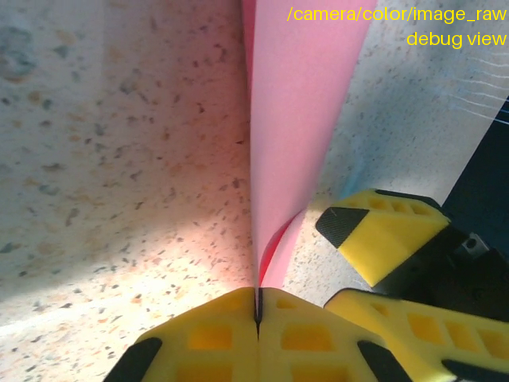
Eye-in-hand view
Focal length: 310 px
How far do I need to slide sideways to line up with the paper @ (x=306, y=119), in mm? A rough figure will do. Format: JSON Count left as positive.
{"left_mm": -19}
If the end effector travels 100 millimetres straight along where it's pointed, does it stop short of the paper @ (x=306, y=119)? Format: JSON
{"result": false}
